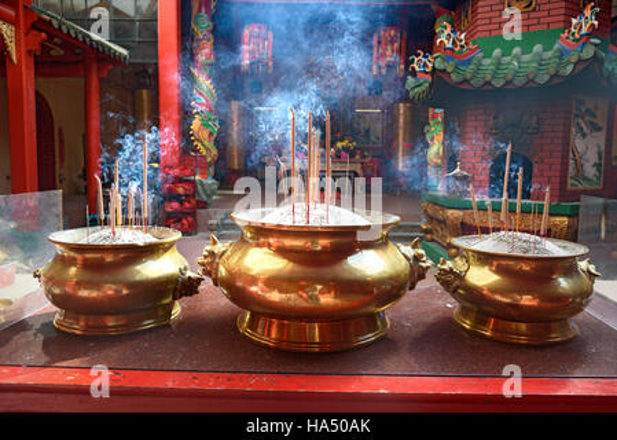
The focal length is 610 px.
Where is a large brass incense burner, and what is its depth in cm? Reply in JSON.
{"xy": [313, 281], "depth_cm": 130.8}
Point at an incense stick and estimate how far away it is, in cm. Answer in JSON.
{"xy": [308, 165], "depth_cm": 144.2}
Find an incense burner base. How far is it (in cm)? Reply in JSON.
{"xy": [312, 332], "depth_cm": 136.9}
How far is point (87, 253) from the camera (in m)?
1.414
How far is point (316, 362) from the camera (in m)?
1.326
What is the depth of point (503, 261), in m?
1.425
